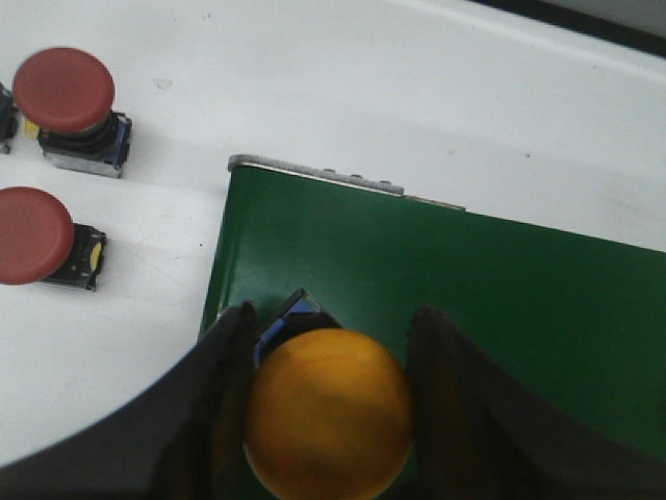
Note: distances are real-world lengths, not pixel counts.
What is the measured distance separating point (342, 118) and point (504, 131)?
11.0 centimetres

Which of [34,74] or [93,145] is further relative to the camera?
[93,145]

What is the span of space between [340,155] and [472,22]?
0.142 m

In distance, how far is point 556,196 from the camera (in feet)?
1.112

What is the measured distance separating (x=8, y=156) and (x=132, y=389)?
0.452ft

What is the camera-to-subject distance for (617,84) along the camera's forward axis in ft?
1.222

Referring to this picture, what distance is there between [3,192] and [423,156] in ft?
0.737

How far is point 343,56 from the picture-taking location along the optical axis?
0.328 m

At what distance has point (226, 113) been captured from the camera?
0.989ft

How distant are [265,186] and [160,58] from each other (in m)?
0.132

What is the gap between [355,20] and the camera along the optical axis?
33.6cm

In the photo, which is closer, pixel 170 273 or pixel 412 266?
pixel 412 266

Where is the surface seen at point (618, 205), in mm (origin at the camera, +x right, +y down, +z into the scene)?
(193, -14, 348)

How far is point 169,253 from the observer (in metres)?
0.277

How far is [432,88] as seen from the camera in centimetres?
33.7

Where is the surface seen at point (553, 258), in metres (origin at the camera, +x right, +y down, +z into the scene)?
(0.106, 0.015, 0.249)

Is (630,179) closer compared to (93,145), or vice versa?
(93,145)

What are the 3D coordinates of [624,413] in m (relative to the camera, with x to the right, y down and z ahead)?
(0.136, 0.087, 0.240)

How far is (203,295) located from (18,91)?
128 mm

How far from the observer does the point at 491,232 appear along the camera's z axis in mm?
244

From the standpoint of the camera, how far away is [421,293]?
230 mm

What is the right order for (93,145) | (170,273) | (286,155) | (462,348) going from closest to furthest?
(462,348)
(93,145)
(170,273)
(286,155)

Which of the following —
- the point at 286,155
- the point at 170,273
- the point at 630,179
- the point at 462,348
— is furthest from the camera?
the point at 630,179
